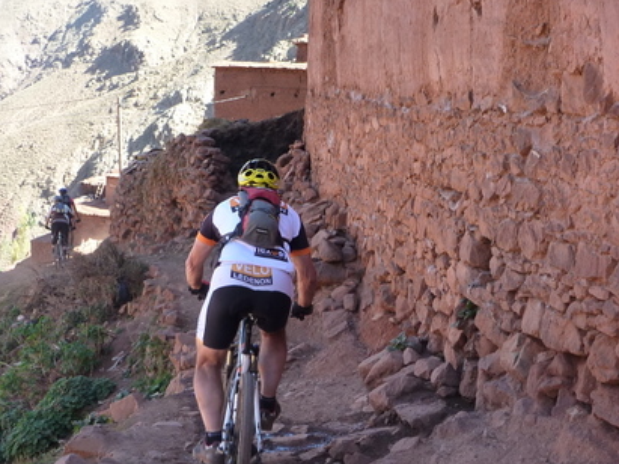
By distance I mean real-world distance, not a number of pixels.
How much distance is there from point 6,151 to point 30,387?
41731 millimetres

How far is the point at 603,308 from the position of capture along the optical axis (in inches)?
147

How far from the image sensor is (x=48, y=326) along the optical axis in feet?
37.5

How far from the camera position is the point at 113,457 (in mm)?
5051

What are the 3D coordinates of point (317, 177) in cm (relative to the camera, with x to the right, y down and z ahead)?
(8, -59, 972)

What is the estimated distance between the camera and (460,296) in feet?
17.1

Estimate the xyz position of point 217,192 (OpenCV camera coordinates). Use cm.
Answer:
(-131, -57, 1290)

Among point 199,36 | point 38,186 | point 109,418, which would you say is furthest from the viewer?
point 199,36

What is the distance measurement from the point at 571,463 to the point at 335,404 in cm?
223

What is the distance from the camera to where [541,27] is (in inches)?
173

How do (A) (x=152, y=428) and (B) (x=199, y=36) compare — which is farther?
(B) (x=199, y=36)

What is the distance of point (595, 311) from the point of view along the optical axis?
381cm

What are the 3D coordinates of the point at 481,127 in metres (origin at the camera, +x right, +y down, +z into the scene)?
(0.96, -0.58, 5.01)

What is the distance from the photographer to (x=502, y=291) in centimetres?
467

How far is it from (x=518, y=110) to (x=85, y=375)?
6180mm

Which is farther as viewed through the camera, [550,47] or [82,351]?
[82,351]

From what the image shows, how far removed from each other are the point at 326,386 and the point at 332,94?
3.84m

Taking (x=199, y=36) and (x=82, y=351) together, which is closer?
(x=82, y=351)

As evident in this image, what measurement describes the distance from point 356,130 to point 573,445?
4572 millimetres

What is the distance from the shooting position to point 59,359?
971 centimetres

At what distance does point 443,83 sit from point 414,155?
0.68 m

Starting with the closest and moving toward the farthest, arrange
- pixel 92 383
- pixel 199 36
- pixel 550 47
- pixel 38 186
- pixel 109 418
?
pixel 550 47
pixel 109 418
pixel 92 383
pixel 38 186
pixel 199 36

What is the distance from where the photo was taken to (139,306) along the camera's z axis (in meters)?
10.6
